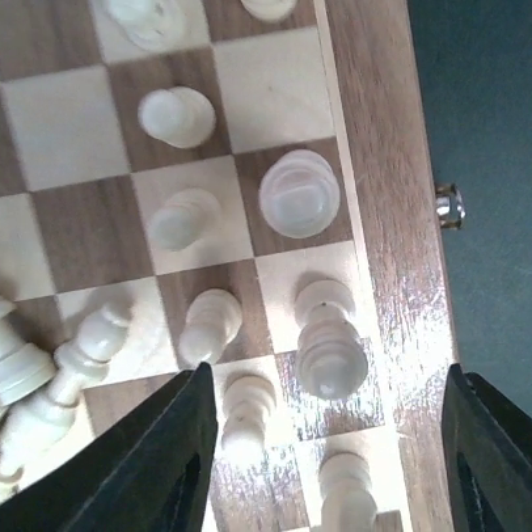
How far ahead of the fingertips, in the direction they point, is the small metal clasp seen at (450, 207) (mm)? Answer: 74
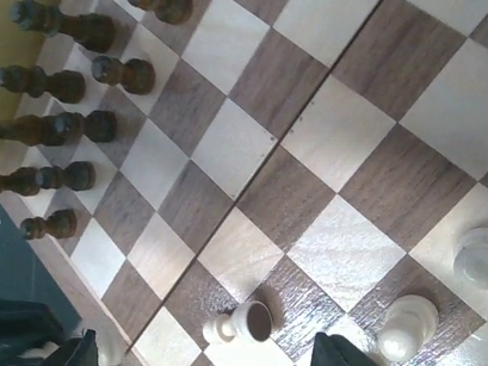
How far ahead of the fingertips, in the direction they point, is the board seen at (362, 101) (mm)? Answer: 83
